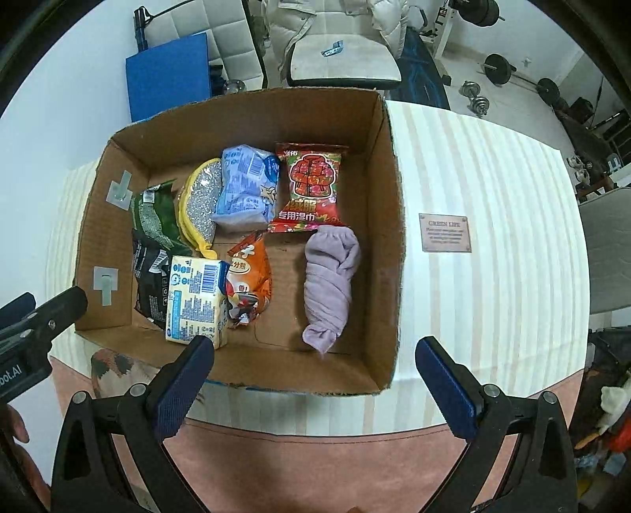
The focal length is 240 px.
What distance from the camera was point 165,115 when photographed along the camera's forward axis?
194mm

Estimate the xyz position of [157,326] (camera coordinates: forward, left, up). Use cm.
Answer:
(26.9, 21.1, -8.0)

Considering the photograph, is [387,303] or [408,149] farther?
[408,149]

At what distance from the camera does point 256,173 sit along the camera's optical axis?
0.843 feet

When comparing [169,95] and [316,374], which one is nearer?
[316,374]

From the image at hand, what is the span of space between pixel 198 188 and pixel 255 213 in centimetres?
8.3

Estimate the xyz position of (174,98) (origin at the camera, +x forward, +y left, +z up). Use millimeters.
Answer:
(531, 443, 532)

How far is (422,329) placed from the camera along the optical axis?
0.258m

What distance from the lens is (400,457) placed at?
23.4 centimetres

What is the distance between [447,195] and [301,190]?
0.196m

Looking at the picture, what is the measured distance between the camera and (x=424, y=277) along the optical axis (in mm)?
267

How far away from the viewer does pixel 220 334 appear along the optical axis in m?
0.241

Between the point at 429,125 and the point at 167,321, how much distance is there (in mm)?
439

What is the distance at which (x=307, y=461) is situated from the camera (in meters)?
0.241

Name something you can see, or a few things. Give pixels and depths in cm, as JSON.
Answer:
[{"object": "striped bench", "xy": [493, 197], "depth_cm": 27.4}]

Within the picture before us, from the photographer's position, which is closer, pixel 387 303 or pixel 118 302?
pixel 387 303

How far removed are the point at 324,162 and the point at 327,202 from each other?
0.052 meters

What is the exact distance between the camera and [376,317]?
0.671ft
